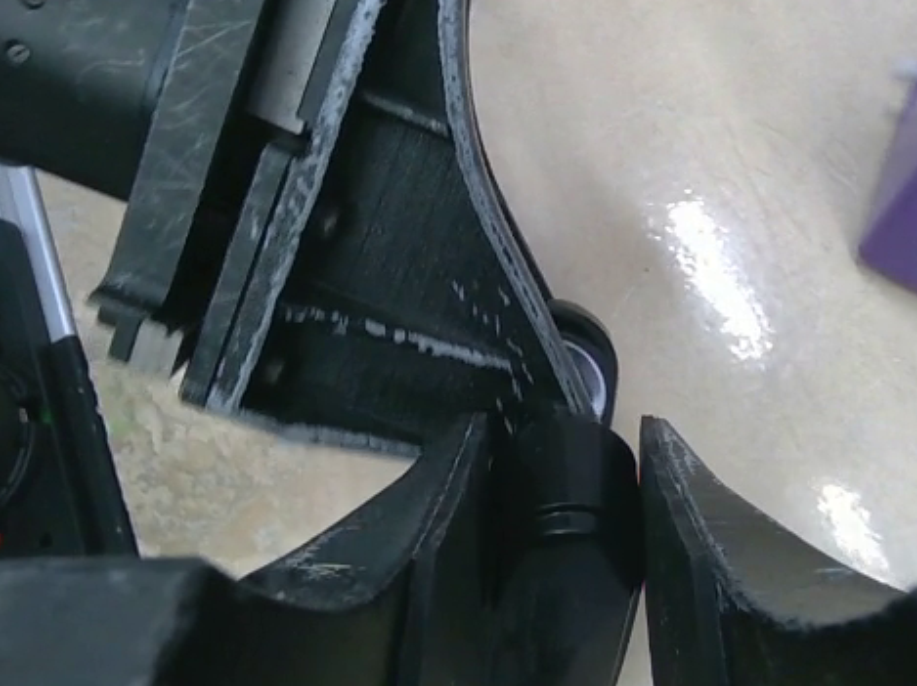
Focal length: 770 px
Question: Please report the distance between the fingertips and the stapler at pixel <569, 583>. I need it in cm.
Answer: 3.5

